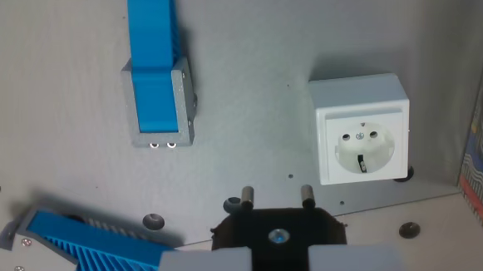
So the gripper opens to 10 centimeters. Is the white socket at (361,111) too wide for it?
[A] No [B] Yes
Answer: [A] No
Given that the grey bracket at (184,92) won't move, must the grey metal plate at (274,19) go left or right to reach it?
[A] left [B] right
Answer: [A] left
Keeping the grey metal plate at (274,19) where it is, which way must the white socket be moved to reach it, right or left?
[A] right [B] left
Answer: [B] left
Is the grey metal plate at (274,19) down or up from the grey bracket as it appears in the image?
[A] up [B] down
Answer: [A] up
